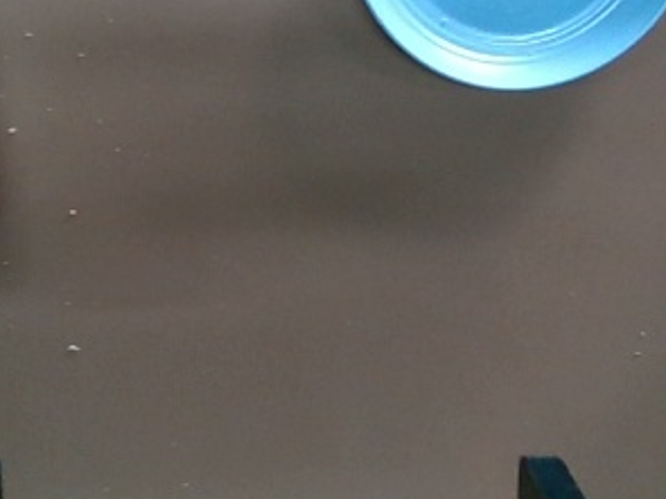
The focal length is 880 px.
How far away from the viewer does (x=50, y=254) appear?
1.885 ft

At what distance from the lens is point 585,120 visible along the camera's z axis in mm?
548

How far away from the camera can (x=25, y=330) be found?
1.965 feet

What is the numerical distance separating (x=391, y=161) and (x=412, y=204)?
3.3 centimetres

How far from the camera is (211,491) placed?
0.664 meters

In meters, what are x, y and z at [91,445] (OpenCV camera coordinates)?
(-0.174, 0.139, 0.643)

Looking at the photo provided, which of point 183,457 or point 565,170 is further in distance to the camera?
point 183,457

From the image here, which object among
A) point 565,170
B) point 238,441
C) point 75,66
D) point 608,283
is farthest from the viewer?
point 238,441

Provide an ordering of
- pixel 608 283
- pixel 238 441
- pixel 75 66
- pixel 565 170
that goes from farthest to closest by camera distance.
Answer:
pixel 238 441
pixel 608 283
pixel 565 170
pixel 75 66

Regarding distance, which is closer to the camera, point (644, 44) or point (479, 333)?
point (644, 44)

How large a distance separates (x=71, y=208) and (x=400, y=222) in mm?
213

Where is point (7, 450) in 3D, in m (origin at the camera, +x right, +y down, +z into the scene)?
(-0.233, 0.143, 0.642)

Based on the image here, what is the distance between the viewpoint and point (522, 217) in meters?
0.576

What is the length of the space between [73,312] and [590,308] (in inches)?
13.79

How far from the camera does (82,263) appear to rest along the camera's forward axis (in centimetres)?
57.8

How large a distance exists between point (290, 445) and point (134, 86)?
28.3 cm

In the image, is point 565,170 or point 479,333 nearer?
point 565,170

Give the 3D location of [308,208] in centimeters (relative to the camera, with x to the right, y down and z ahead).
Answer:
(-1.6, -2.7, 56.7)

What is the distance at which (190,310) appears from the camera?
0.597 meters

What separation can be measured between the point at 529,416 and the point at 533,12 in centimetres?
29.3

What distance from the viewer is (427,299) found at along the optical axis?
60.0 centimetres

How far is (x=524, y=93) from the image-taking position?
538 mm

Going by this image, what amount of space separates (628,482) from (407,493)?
0.539ft
